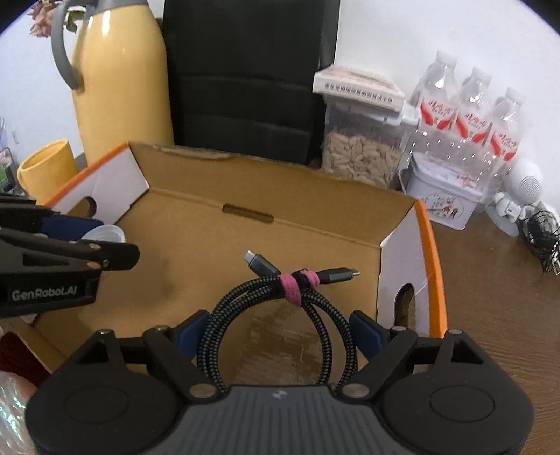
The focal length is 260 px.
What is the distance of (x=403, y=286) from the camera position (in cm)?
18.0

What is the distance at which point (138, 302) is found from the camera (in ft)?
0.636

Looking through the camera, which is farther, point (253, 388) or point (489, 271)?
point (489, 271)

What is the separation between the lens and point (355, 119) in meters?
0.266

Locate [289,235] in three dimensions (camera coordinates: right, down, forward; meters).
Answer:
(0.009, -0.017, 0.260)

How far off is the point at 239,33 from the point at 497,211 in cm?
49.1

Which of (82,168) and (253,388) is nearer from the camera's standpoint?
(253,388)

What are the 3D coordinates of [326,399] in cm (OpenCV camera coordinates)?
(1.1, 3.4, 5.3)

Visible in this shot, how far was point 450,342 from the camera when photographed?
0.074 metres

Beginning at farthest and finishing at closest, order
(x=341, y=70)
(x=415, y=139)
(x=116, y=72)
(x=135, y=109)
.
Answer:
(x=415, y=139), (x=341, y=70), (x=135, y=109), (x=116, y=72)

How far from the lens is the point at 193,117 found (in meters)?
0.350

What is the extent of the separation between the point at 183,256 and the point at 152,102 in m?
0.203

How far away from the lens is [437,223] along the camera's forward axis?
0.308 metres

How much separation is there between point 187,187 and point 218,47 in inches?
8.10

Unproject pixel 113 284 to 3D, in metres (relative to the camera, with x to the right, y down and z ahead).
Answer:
(-0.153, 0.030, 0.202)

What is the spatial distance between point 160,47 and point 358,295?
36.2 cm

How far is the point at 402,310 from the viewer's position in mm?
167

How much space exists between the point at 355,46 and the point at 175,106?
0.298m

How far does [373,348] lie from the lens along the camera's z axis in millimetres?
100

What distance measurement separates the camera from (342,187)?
22.3 centimetres

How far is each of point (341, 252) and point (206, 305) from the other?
13.5cm

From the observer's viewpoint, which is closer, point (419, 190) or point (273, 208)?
point (273, 208)

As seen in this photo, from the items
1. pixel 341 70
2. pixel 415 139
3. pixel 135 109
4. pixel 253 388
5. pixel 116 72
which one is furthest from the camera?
pixel 415 139
